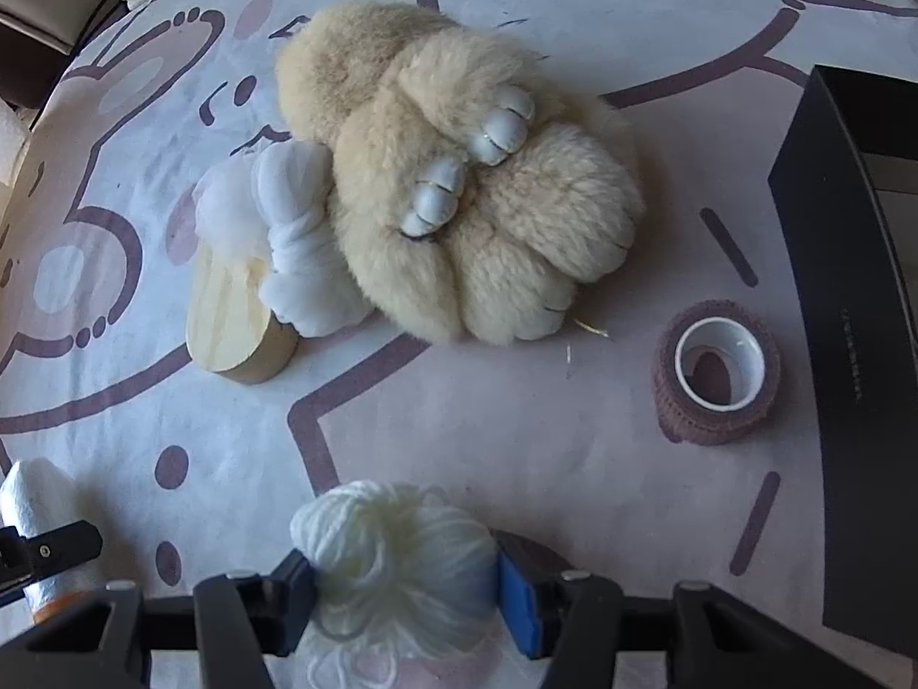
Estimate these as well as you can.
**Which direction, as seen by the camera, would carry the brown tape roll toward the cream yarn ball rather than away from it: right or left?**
Left.

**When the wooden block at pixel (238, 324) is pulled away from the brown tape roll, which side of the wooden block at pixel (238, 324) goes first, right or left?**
Left.

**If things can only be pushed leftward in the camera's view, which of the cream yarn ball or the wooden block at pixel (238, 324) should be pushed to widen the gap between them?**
The wooden block.

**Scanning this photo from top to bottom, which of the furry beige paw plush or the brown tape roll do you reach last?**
The brown tape roll.

